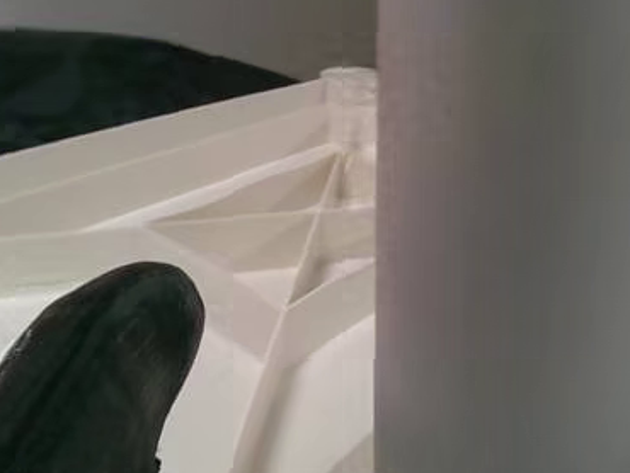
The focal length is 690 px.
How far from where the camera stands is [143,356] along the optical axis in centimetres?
7.8

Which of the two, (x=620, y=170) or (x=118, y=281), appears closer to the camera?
(x=620, y=170)

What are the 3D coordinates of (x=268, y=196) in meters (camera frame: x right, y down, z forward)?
(-0.029, -0.025, 0.426)

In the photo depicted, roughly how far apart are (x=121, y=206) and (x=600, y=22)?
0.36m

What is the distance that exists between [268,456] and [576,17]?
213 millimetres

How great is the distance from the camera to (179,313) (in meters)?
0.09

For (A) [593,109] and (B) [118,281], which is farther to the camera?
(B) [118,281]

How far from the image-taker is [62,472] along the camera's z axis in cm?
6.3

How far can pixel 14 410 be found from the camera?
63 mm

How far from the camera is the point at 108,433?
70mm

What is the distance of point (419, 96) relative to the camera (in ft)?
0.21

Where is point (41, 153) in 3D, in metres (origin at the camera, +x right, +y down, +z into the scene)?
(-0.160, -0.049, 0.407)

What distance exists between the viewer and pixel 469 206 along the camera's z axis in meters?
0.06

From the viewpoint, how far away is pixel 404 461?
77 millimetres

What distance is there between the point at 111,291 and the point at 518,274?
0.151 feet

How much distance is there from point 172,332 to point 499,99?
0.164 feet

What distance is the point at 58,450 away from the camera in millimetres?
63

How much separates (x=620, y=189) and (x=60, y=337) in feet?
0.18

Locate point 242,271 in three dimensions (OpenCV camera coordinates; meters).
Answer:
(-0.035, 0.017, 0.336)

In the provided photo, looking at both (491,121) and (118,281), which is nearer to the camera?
(491,121)
